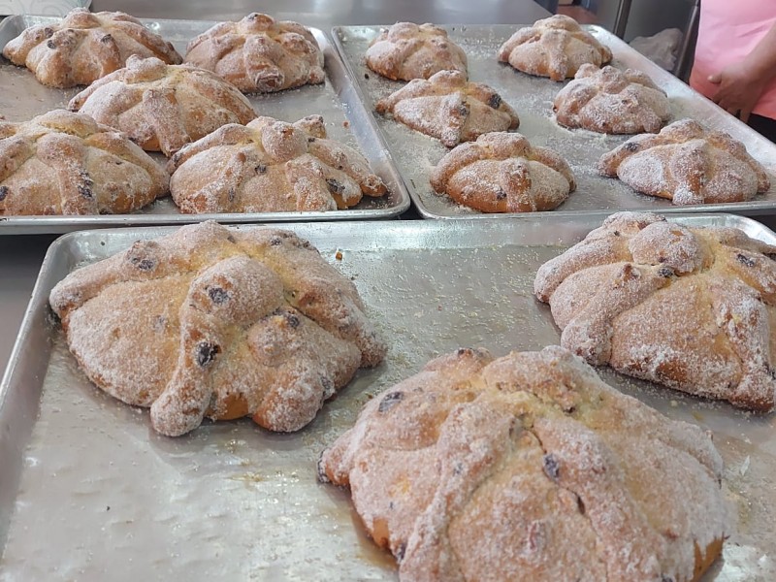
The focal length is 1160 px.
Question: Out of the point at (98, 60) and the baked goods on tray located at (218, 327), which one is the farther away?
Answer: The point at (98, 60).

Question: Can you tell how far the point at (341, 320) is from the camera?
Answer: Roughly 82.1 cm.

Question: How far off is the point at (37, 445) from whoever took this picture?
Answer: Roughly 76.4 cm.

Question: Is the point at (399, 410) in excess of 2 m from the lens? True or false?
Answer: False.

